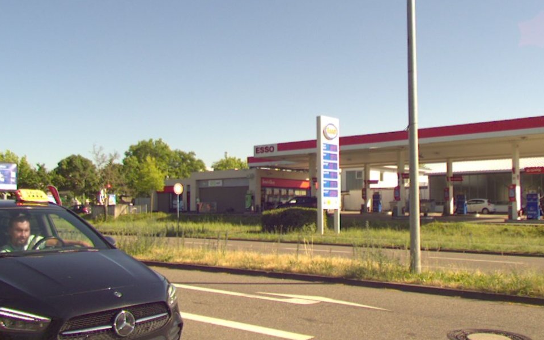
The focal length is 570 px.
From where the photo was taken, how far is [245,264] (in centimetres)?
1161

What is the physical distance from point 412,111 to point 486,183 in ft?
167

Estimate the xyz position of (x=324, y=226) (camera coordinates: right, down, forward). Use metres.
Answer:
(3.10, 3.21, 33.06)

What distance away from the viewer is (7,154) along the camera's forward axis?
7045 cm

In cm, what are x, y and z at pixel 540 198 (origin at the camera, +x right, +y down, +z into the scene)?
(1653, 174, 3516)

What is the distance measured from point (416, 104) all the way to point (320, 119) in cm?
2143

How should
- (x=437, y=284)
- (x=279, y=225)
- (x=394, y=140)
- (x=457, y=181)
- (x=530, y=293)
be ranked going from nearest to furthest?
(x=530, y=293) → (x=437, y=284) → (x=279, y=225) → (x=394, y=140) → (x=457, y=181)

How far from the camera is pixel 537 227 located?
2973 centimetres

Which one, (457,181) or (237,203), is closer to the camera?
(457,181)

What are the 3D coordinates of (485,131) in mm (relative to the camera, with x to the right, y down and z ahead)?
(12687, -2210, 34069)

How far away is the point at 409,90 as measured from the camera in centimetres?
1006

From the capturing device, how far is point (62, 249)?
20.2ft

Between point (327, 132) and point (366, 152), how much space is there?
37.8 ft

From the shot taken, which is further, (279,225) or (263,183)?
(263,183)

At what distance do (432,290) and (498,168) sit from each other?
2122 inches

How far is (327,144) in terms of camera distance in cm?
3185

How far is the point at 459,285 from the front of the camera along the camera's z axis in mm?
8839

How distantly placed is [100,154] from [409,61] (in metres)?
39.9

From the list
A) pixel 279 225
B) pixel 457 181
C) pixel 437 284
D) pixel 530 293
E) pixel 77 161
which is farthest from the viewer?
pixel 77 161

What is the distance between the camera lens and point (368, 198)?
53.1 metres

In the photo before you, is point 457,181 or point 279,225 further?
point 457,181

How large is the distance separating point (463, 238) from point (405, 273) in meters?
19.5

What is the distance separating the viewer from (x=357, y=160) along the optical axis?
4892 cm
